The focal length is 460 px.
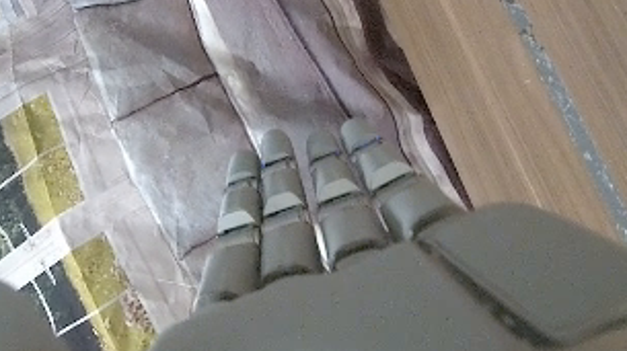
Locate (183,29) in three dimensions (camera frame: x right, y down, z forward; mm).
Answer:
(-178, -182, 604)

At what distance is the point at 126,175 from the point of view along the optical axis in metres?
0.523

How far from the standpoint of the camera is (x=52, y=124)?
0.535m

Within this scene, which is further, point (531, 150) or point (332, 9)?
point (332, 9)

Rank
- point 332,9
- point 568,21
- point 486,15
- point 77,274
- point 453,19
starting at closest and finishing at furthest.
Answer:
point 568,21, point 486,15, point 453,19, point 77,274, point 332,9

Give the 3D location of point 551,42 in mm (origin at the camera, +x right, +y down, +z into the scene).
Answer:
(137, -72, 293)

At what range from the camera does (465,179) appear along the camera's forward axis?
54.4cm

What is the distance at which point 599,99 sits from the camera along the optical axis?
27.4 centimetres

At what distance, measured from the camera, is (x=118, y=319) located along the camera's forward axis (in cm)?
51.6

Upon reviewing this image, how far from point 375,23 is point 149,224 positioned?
1.195ft

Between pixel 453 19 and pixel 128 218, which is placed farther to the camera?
pixel 128 218

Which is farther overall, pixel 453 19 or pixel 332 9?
pixel 332 9

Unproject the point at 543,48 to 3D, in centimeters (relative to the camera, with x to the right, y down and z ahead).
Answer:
(13.7, -7.1, 30.3)

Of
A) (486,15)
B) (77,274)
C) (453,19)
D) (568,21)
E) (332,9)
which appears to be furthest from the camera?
(332,9)

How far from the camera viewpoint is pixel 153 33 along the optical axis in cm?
59.8

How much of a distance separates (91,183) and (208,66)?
20.0cm

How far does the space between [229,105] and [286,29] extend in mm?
113

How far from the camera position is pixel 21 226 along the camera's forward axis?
520mm

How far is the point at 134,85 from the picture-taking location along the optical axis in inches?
22.08

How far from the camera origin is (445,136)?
548mm

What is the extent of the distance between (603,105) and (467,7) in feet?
0.462

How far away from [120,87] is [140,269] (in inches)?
8.43

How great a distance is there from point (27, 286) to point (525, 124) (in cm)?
56.4
